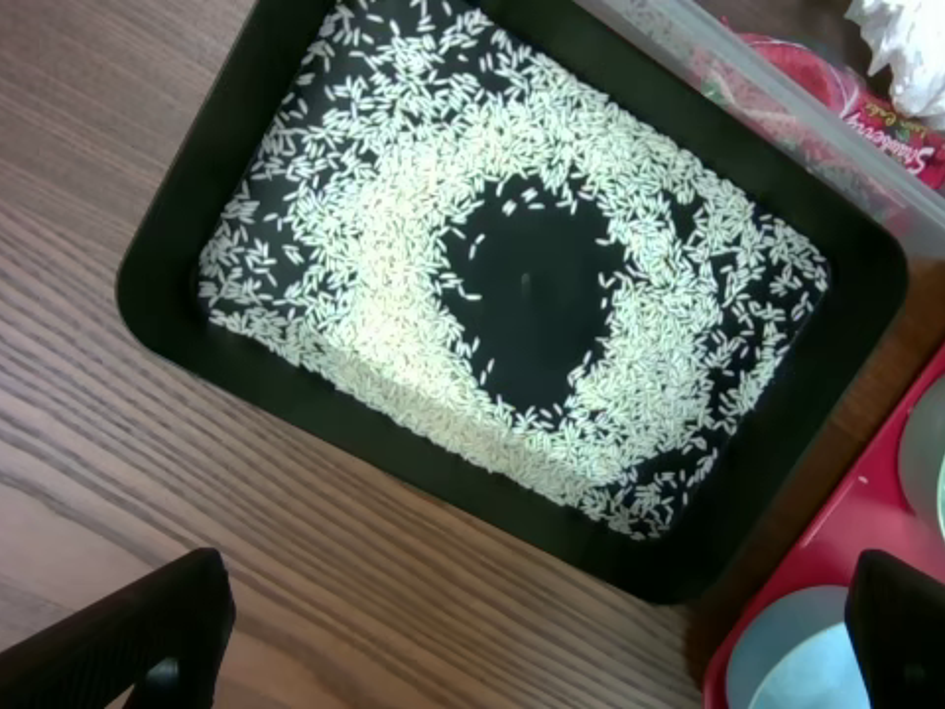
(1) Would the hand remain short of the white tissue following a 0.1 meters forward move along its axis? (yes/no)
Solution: yes
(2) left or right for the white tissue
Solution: right
